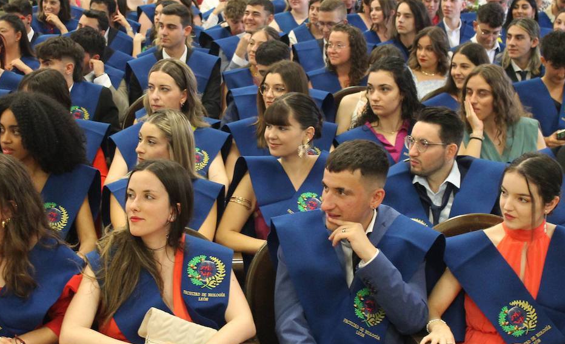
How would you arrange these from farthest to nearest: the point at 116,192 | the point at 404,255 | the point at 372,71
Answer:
the point at 372,71
the point at 116,192
the point at 404,255

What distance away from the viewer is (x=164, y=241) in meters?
2.79

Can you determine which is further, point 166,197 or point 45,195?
point 45,195

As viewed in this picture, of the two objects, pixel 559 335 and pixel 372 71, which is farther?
pixel 372 71

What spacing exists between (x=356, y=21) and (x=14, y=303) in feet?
15.6

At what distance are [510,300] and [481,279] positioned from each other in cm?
10

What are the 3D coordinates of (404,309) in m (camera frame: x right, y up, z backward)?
(0.35, -0.39, -2.59)

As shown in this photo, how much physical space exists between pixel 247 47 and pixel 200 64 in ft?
1.29

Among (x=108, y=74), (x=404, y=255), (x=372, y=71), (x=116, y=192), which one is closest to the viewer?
(x=404, y=255)

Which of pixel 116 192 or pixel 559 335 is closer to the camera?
pixel 559 335

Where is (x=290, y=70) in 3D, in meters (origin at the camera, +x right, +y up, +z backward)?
(0.04, 0.47, -4.12)

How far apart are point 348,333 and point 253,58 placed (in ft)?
8.99

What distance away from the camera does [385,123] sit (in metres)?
3.99

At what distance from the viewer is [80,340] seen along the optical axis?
2.54 metres

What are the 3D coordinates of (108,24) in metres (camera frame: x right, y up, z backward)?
(-1.22, 1.03, -6.24)

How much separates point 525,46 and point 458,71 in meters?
1.07

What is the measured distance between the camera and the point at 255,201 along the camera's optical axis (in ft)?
11.3

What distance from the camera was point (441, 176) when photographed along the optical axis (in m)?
3.33

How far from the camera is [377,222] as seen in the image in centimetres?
275

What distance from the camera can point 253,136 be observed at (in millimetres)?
3972

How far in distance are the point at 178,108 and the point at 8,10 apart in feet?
9.22

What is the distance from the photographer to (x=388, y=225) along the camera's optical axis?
9.01 feet

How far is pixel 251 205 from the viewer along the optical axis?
3454mm
